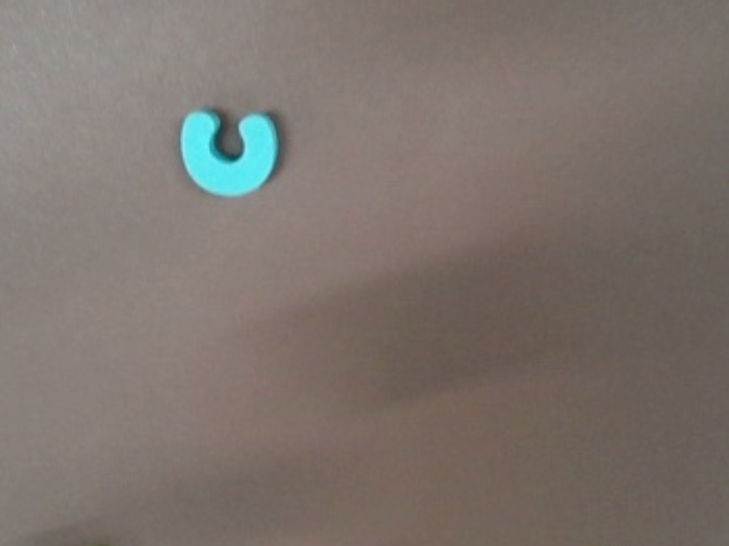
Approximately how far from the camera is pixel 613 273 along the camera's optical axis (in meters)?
0.231

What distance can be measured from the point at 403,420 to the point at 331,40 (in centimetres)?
11.2

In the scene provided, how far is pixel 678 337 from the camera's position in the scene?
237mm

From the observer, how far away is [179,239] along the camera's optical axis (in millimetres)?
231

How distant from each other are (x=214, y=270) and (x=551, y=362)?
10.3 centimetres

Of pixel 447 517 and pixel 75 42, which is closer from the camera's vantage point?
pixel 75 42

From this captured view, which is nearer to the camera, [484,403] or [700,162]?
[700,162]

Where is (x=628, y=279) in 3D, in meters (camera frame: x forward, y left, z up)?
(0.232, -0.076, -0.002)

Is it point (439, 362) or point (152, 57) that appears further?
point (439, 362)

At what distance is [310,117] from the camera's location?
0.722 feet

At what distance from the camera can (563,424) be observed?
0.805 ft

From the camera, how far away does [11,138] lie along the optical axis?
0.223 m

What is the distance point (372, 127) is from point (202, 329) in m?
0.077

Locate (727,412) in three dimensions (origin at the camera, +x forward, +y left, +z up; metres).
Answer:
(0.244, -0.112, -0.043)

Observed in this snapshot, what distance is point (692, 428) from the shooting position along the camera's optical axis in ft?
0.805

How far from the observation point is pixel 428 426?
24.6 cm

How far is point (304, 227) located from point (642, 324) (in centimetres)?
10.3

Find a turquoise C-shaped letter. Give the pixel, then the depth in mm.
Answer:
[229, 181], 218 mm
